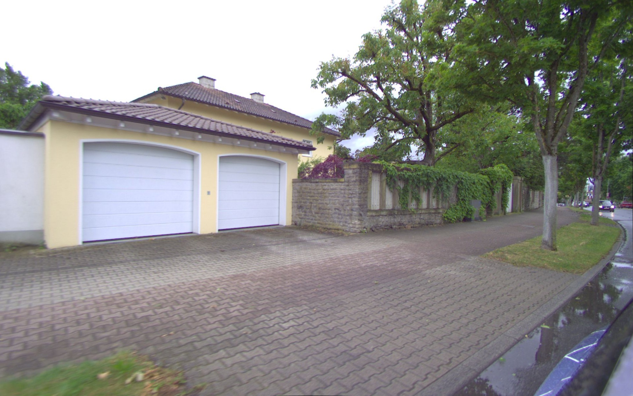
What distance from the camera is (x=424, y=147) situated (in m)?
19.0

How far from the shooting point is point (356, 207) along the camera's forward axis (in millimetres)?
9991

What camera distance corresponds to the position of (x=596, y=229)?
556 inches

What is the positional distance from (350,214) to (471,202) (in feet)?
26.4

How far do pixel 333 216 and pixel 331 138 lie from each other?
756 inches

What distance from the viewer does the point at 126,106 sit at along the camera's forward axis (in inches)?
341

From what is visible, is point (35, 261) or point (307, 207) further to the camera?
point (307, 207)

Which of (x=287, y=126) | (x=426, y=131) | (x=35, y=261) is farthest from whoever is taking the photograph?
(x=287, y=126)

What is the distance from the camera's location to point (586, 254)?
803 cm

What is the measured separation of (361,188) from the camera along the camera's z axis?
10.0 m

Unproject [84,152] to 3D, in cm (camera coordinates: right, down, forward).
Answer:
(-502, -89, 722)

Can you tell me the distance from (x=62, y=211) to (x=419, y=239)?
8.62 metres

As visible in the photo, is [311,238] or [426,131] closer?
[311,238]

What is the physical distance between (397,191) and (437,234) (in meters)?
1.95

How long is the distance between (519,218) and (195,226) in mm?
15956

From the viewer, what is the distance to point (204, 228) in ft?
29.9

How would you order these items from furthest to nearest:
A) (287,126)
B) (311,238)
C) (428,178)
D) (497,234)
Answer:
1. (287,126)
2. (428,178)
3. (497,234)
4. (311,238)

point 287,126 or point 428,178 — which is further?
point 287,126

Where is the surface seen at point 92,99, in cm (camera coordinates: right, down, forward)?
(-502, -207, 748)

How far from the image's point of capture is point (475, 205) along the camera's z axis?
1507 centimetres

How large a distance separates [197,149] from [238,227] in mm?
2743

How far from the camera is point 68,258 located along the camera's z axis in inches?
233

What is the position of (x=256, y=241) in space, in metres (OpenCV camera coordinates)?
(-1.39, 1.13, 8.13)
